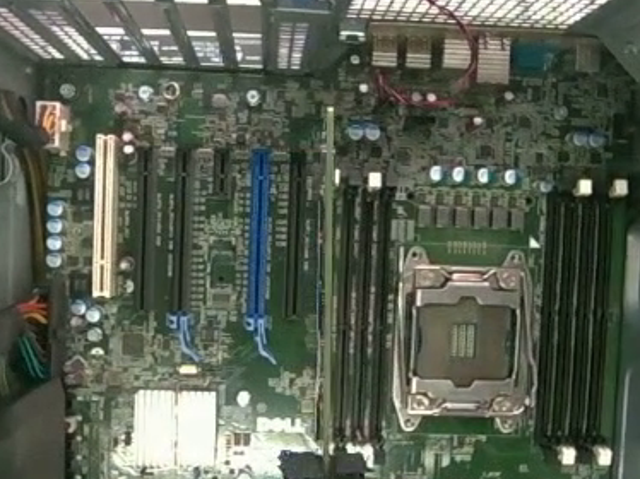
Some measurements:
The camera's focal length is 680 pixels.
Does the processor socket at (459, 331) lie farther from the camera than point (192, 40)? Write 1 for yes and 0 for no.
1
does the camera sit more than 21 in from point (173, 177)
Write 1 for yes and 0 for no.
0
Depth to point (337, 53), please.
It's 0.37 m away.
